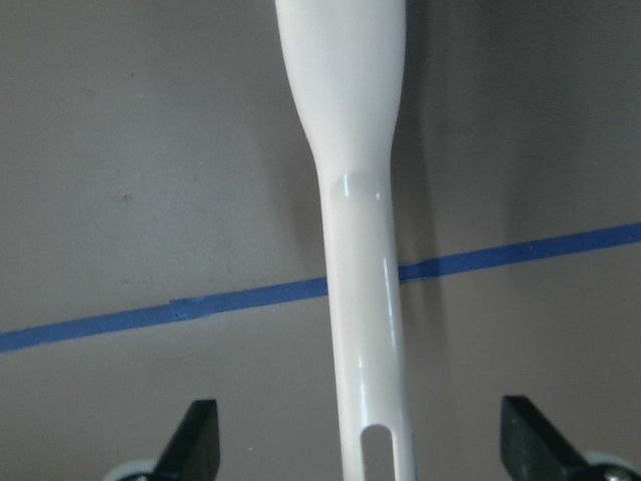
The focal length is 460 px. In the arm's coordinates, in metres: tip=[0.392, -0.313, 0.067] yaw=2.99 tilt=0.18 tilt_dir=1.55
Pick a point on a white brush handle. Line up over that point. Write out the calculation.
White brush handle: pixel (344, 45)
Spot straight below the gripper: (357, 411)
Gap right in the picture: about -0.004 m
Gap up in the picture: about 0.119 m
Picture right, in the arm's axes = (cos(yaw), sin(yaw)) = (cos(2.99), sin(2.99)) = (-0.989, 0.151)
Picture up, in the arm's axes = (-sin(yaw), cos(yaw)) = (-0.151, -0.989)
Move = gap right * picture right + gap up * picture up = -0.004 * (-0.989, 0.151) + 0.119 * (-0.151, -0.989) = (-0.014, -0.118) m
New position = tip + move = (0.392, -0.313) + (-0.014, -0.118) = (0.378, -0.431) m
Length of the move = sqrt((-0.014)^2 + (-0.118)^2) = 0.119 m
Already lined up (within 0.02 m)? 0.119 >= 0.02, so no
